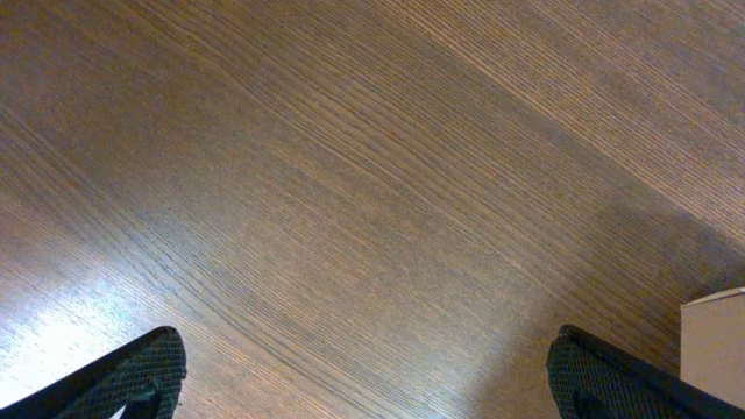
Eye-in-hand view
For the fingers to line up with the box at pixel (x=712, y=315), the hand should shift 8.6 inches to the right.
Projected onto the approach axis, the distance from the fingertips to the box comes to 4.6 inches.
